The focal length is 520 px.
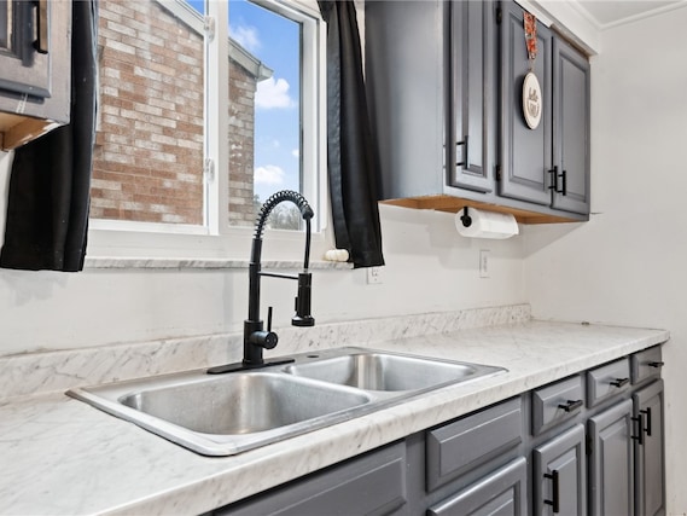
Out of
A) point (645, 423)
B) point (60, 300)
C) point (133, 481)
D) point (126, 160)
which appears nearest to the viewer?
point (133, 481)

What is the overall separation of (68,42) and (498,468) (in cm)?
126

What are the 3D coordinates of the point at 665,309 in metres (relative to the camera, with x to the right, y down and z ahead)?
(1.45, 0.23, 2.35)

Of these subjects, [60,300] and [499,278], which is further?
[499,278]

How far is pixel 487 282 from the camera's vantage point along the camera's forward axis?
2.52 metres

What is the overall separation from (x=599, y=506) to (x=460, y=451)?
964 millimetres

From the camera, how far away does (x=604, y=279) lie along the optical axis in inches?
100

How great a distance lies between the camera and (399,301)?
2.04 meters

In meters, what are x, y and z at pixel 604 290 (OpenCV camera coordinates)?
(1.27, 0.16, 2.55)

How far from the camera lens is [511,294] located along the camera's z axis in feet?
8.84

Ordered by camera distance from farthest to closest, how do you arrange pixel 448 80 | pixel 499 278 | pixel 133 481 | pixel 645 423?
1. pixel 499 278
2. pixel 645 423
3. pixel 448 80
4. pixel 133 481

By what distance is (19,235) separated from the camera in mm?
1094

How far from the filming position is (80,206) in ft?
3.69

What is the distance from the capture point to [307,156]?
74.7 inches

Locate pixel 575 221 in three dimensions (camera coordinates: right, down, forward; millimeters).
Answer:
(1160, -181, 2616)

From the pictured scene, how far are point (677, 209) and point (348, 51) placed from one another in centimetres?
164

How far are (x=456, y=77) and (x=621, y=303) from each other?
1443 mm

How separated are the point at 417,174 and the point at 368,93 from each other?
0.39 metres

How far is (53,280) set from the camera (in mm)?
1168

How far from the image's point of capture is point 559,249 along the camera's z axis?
8.85 feet

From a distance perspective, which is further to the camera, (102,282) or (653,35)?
(653,35)

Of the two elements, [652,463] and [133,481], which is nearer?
[133,481]

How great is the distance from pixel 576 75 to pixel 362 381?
1845mm
